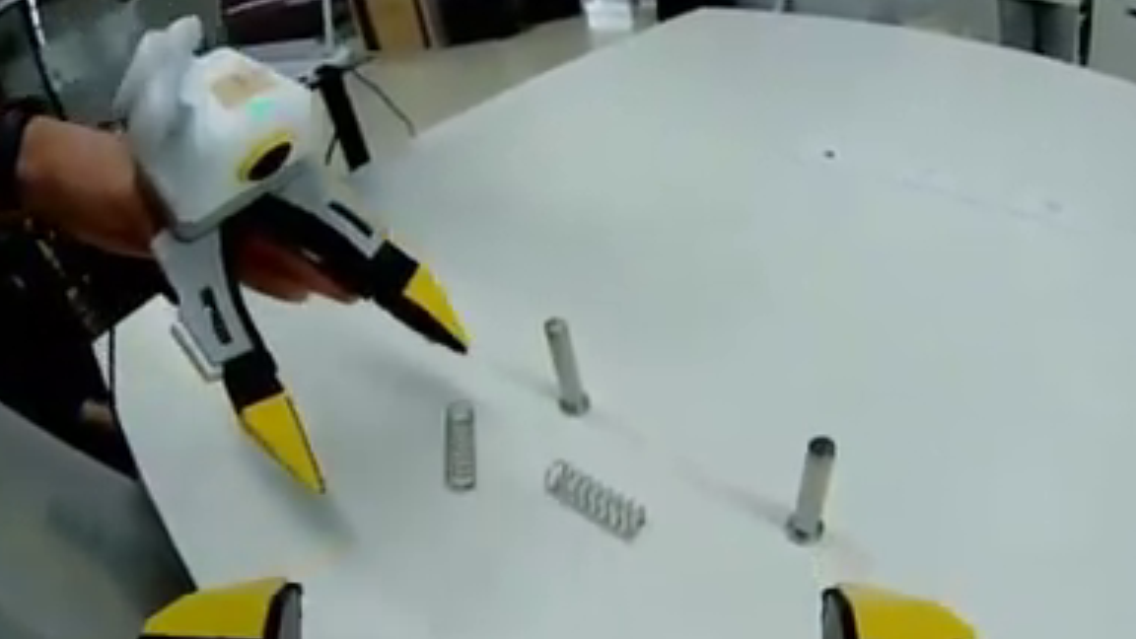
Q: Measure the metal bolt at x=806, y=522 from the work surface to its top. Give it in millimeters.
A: 56
